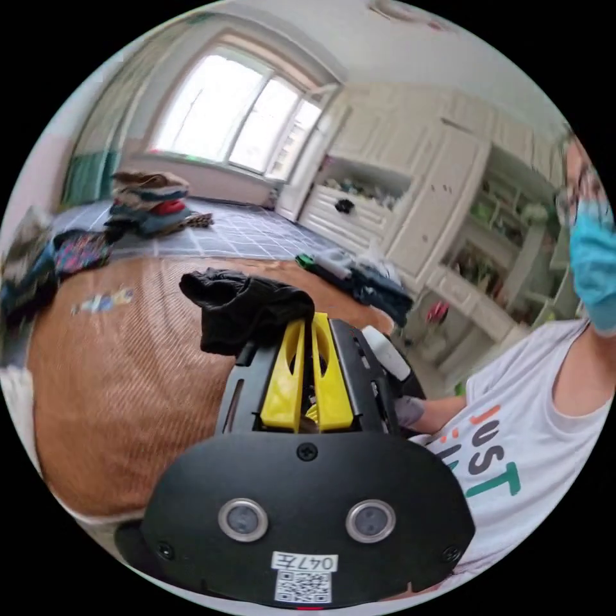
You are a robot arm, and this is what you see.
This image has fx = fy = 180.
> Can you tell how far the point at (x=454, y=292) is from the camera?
144.8 centimeters
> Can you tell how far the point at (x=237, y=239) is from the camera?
121.7 centimeters
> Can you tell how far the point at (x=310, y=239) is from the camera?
224.4 centimeters
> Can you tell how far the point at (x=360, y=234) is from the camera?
199.2 centimeters
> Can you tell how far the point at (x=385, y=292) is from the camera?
116.2 centimeters
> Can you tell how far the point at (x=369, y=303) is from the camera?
114.2 centimeters
